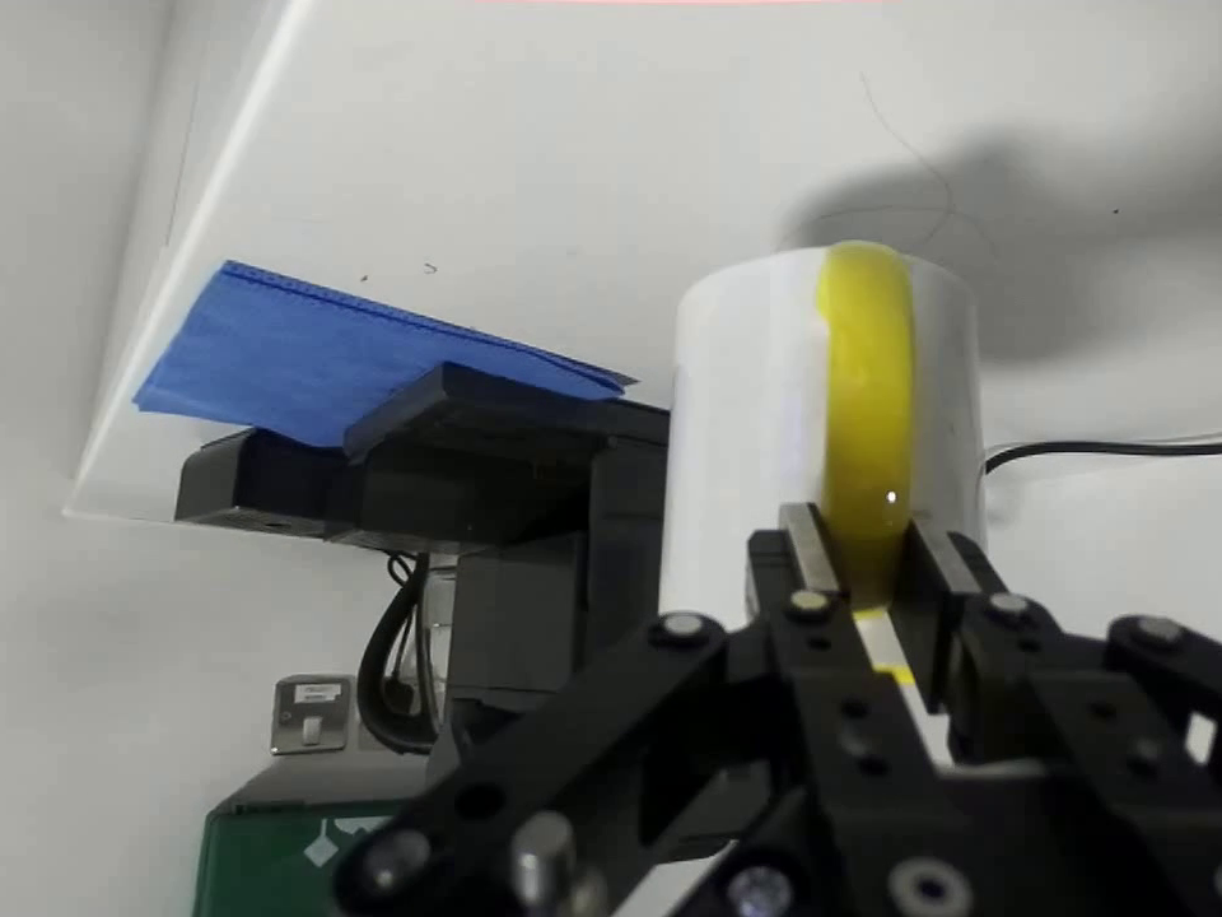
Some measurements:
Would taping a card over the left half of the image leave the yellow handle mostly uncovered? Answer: Yes
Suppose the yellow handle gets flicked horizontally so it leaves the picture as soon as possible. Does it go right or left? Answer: Right
